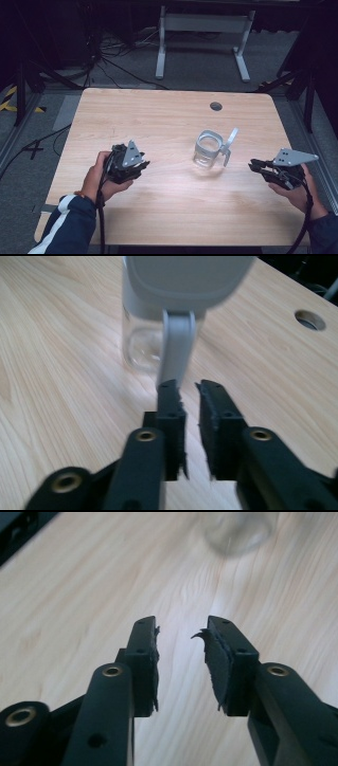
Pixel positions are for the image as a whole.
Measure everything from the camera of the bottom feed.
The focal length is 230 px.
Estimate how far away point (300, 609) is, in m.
0.21
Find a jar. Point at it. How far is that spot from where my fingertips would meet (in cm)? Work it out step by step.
Where the fingertips would meet: at (185, 643), depth ≈ 11.2 cm
Jar: at (239, 529), depth ≈ 28.1 cm
Ahead = object depth − fingertip depth = 28.1 − 11.2 = 16.9 cm
Right of the fingertips ≈ 8.2 cm
Down from the fingertips ≈ -13.7 cm
Distance = √(ahead² + right² + down²) = √(16.9² + 8.2² + (-13.7)²) = 23.2 cm
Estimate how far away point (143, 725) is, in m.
0.20
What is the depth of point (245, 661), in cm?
7.7
